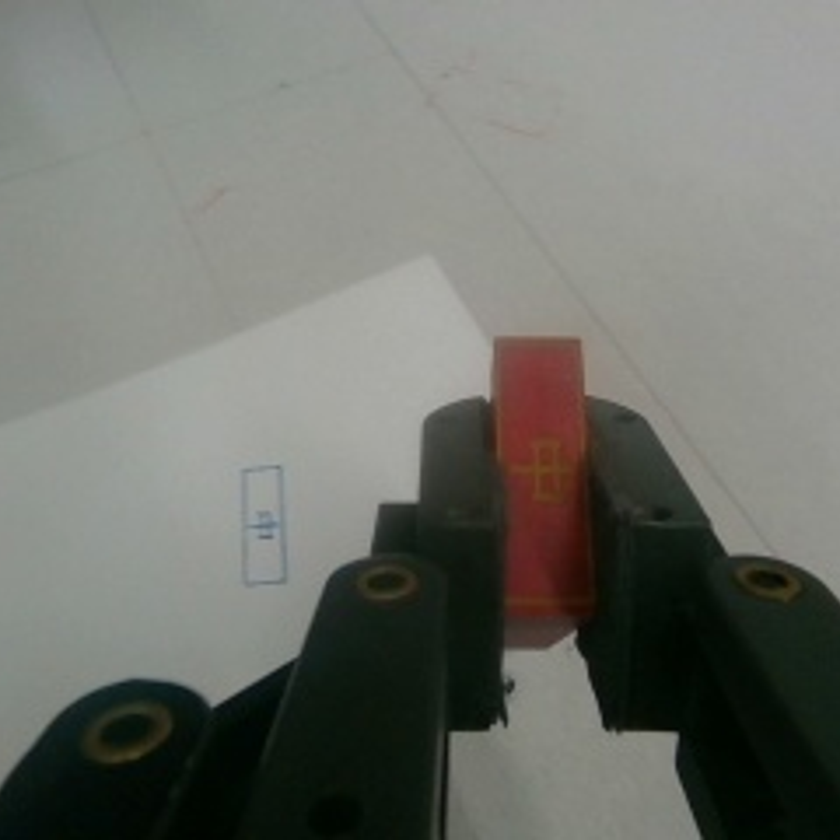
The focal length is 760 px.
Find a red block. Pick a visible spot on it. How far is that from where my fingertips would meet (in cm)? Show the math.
Where the fingertips would meet: at (520, 463), depth: about 11.2 cm
Red block: at (537, 362), depth: about 9.9 cm
Ahead = object depth - fingertip depth = 9.9 - 11.2 = -1.3 cm
Right of the fingertips: about 0.1 cm
Down from the fingertips: about -1.4 cm
Total distance = sqrt(ahead^2 + right^2 + down^2) = sqrt((-1.3)^2 + 0.1^2 + (-1.4)^2) = 1.9 cm
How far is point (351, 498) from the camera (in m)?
0.185
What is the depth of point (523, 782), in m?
0.157
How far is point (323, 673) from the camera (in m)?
0.059
